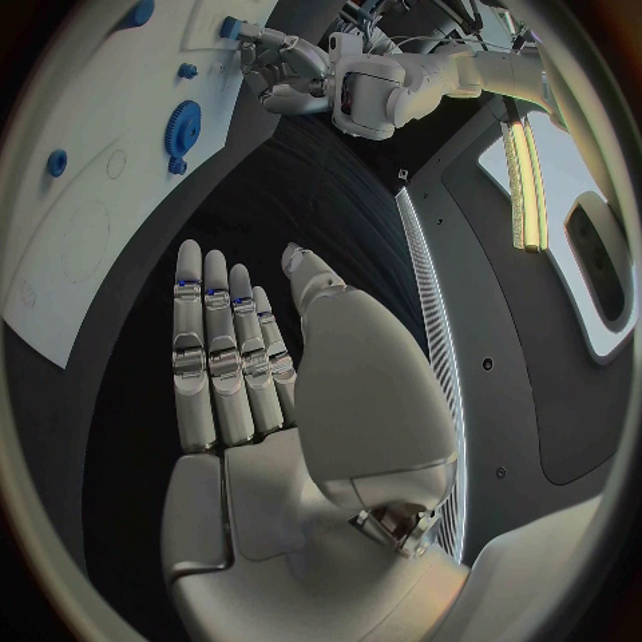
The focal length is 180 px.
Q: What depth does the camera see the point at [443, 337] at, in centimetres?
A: about 149.8 cm
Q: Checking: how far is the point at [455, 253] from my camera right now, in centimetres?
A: about 154.4 cm
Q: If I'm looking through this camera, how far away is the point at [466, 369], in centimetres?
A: about 120.2 cm
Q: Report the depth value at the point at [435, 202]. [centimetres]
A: about 190.2 cm
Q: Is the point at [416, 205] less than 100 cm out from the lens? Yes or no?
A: no
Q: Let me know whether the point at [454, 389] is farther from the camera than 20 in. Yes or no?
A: yes
